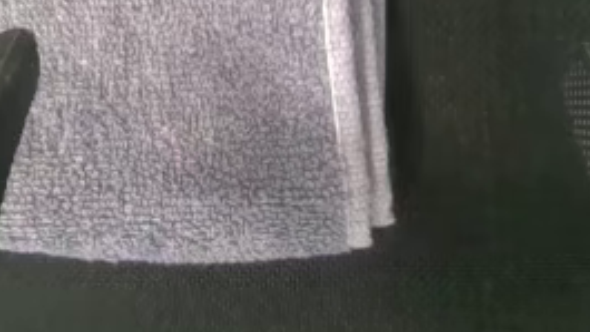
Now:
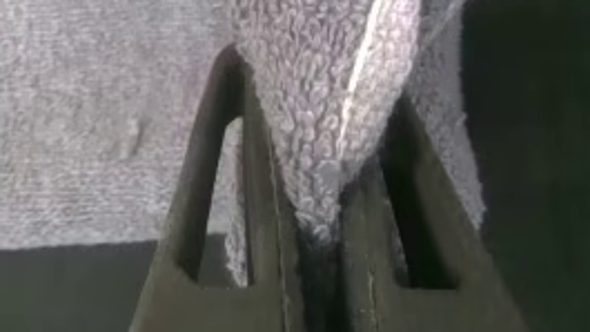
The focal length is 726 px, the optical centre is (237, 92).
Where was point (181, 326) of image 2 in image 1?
on the gripper
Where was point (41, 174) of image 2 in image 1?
out of view
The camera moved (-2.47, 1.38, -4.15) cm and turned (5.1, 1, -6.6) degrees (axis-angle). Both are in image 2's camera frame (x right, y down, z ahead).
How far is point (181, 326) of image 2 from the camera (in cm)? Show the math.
Same point in image 1: it moves with the camera, so can't triangulate
Estimated depth ≈ 8.1 cm
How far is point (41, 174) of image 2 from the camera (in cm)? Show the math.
Same point in image 1: out of view, so can't triangulate
Estimated depth ≈ 23.0 cm
